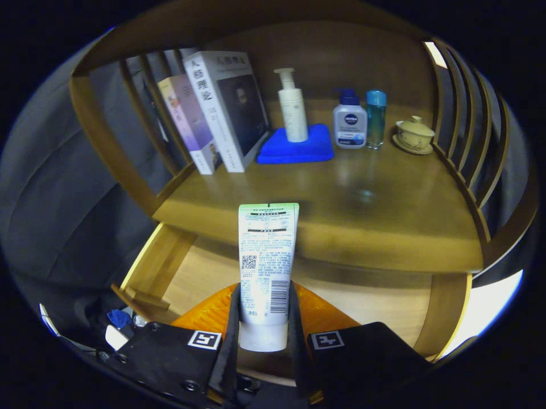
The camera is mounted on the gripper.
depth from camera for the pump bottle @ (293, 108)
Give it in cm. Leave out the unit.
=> 30.6
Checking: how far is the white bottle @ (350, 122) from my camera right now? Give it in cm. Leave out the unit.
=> 29.0
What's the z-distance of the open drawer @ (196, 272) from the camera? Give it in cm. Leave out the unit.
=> 32.1
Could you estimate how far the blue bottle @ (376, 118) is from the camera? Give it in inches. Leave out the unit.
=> 10.7
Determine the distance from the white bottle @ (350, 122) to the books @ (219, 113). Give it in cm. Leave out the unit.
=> 22.7
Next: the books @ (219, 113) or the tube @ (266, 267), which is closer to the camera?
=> tube
